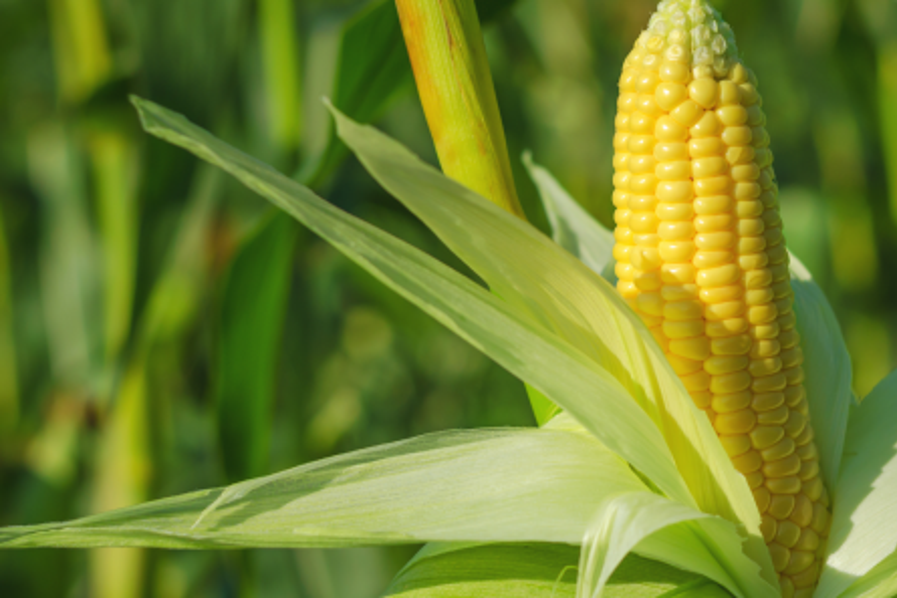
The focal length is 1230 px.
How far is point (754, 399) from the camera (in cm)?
38.0
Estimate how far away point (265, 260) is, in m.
0.505
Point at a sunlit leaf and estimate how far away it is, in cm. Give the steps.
Pixel: (450, 305)
Opposite edges: (136, 99), (752, 504)
Apparent span = sqrt((752 - 136)^2 + (504 - 99)^2) = 737 px
Physical span ≈ 20.5 cm
Depth = focal length * physical span / apparent span = 1230 * 20.5 / 737 = 34.2 cm
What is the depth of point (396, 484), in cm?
34.9
